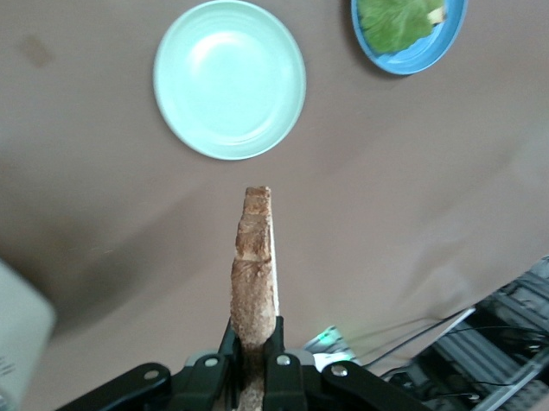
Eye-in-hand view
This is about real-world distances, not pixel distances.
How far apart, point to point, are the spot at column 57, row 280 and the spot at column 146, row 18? 37.5 cm.
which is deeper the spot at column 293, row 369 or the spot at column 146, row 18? The spot at column 146, row 18.
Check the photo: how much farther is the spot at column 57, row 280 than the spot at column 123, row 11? 7.8 cm.
